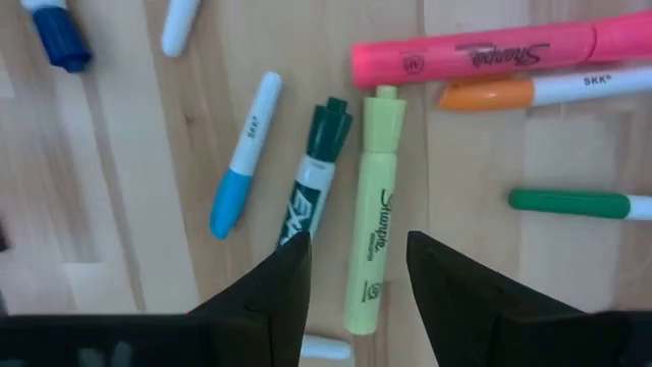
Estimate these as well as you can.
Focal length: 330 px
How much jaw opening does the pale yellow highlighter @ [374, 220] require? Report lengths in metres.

0.017

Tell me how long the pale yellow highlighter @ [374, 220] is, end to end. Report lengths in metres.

0.122

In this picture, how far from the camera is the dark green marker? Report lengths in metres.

0.154

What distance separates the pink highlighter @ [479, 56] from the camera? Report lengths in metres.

0.133

